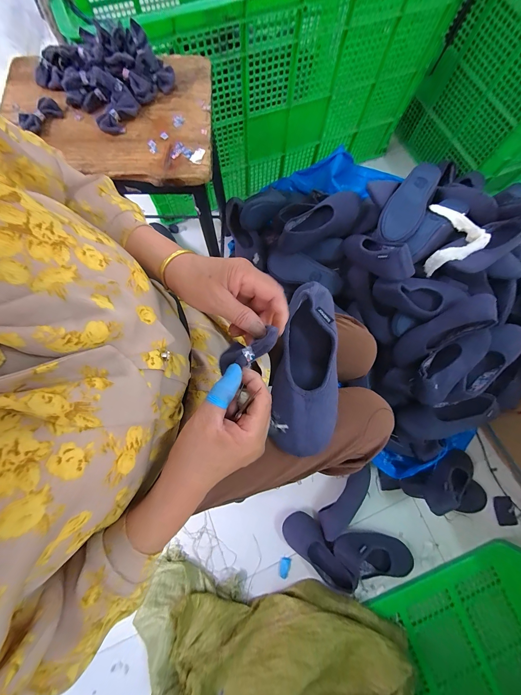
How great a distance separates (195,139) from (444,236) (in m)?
0.648

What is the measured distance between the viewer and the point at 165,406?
0.260 meters

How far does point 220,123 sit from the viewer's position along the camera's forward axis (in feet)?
2.496

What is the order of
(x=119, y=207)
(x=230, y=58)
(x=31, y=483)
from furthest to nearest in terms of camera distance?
(x=230, y=58) → (x=119, y=207) → (x=31, y=483)

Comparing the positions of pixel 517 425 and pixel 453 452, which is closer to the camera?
pixel 517 425

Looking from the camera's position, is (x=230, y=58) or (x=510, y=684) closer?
(x=230, y=58)

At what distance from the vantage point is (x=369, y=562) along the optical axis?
2.451ft

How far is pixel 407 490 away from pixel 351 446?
0.586 m

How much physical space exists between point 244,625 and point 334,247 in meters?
1.106

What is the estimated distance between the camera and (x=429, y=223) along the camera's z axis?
0.688m

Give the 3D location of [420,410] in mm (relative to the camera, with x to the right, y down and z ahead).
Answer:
(436, 171, 698)

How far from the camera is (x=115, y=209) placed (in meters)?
0.283

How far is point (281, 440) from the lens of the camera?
1.171ft

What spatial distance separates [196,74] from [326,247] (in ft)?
1.604

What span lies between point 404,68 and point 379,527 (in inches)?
57.46

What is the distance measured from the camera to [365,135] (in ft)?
3.283

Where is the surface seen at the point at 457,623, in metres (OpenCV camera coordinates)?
(0.572, 0.799, 0.742)

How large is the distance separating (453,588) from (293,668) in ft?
1.695

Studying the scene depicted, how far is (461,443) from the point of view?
2.763 ft

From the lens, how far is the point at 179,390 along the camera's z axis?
0.904 feet

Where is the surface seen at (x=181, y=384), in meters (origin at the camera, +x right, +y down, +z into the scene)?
(-0.086, 0.040, 0.280)

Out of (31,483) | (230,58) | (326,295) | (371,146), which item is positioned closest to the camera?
(31,483)

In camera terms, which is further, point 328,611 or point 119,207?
point 328,611
